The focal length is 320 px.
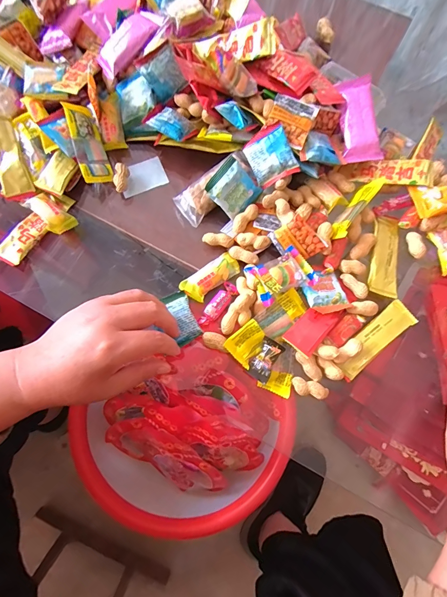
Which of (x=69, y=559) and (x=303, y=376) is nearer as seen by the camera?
(x=303, y=376)

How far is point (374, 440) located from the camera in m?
0.718

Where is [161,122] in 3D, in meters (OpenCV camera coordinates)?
(-0.072, -0.203, 0.369)

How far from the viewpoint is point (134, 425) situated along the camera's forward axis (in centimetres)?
51.3

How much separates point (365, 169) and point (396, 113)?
50.7cm

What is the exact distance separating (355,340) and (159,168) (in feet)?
1.025

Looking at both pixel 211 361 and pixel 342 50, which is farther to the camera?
pixel 342 50

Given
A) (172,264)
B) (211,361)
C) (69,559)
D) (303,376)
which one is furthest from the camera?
(69,559)

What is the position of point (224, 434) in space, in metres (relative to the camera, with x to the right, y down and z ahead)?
(0.001, 0.198, 0.457)

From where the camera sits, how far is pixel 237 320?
0.346 meters

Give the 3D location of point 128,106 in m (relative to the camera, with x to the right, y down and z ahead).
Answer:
(-0.115, -0.233, 0.386)

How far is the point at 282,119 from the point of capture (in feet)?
1.160

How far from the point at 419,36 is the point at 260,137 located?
52.0cm

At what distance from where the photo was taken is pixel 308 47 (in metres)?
0.420

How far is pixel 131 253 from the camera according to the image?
378 mm

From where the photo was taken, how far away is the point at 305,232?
0.346 m

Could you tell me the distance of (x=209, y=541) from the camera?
27.78 inches

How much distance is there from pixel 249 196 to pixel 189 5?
0.231 metres

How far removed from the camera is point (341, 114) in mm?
377

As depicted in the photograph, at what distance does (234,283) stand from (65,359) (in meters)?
0.187

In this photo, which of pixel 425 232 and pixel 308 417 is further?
pixel 308 417

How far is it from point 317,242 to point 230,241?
0.096 m

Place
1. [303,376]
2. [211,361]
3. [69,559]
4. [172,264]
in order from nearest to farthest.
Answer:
[303,376] < [172,264] < [211,361] < [69,559]
